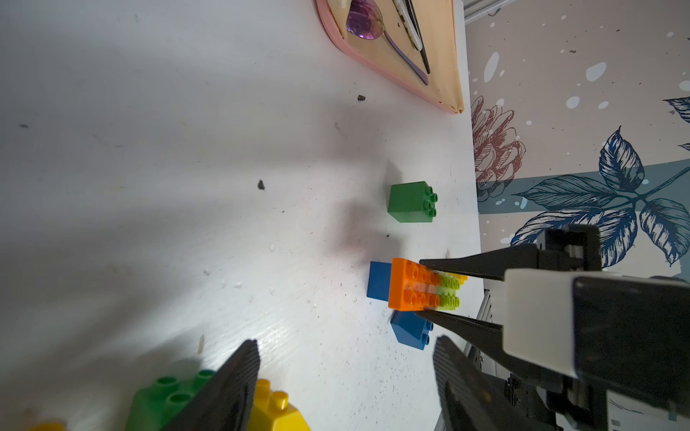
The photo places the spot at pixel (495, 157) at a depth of 66.3 centimeters.
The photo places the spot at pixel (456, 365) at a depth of 7.7 centimeters.
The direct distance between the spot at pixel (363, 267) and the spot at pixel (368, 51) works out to 19.0 centimeters.
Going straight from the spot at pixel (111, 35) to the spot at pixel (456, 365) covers 17.0 centimeters.
